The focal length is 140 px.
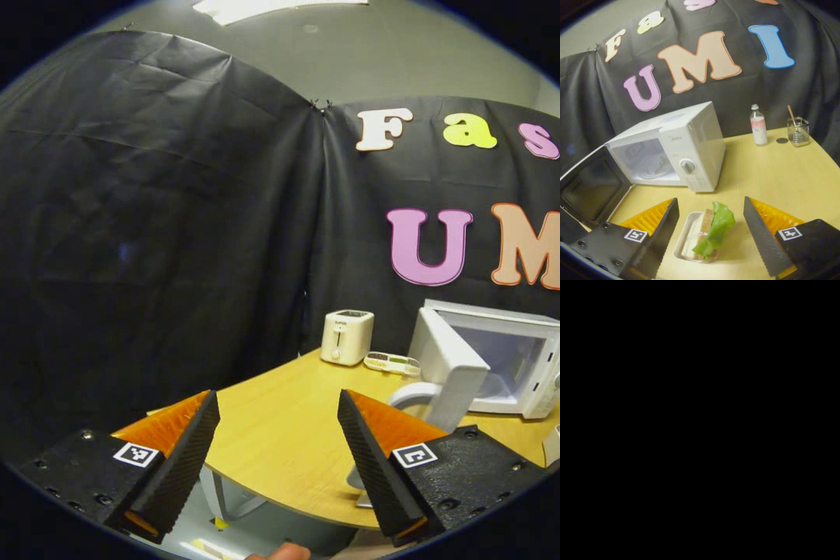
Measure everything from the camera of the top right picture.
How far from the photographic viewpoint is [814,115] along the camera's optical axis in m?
0.490

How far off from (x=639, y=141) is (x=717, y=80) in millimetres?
462

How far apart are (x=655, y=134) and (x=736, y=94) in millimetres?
434

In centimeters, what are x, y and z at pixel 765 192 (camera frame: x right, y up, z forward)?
(17.3, -16.0, 30.1)

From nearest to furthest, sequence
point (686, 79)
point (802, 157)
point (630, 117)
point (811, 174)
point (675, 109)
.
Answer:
point (811, 174) → point (802, 157) → point (686, 79) → point (675, 109) → point (630, 117)

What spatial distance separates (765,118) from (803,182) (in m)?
0.419

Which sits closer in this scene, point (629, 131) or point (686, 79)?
point (629, 131)

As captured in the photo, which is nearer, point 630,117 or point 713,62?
point 713,62

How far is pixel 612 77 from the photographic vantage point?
2.499ft

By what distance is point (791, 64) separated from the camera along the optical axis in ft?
1.351

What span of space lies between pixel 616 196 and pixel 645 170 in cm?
19.3

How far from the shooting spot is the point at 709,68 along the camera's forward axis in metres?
0.559

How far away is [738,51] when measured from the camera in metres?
0.470

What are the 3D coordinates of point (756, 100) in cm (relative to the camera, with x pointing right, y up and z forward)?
(26.1, 21.4, 57.0)

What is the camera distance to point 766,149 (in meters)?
0.484

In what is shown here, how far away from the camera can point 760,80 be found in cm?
51.2

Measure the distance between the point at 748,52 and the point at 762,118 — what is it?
362 millimetres

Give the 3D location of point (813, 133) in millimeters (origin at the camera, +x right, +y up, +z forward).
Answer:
(618, 46, 539)

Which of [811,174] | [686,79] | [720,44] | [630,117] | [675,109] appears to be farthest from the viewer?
[630,117]

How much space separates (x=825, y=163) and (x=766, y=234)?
0.408 m

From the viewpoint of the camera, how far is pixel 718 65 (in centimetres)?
53.8

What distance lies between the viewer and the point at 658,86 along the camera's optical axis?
2.257ft

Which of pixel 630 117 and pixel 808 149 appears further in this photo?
pixel 630 117
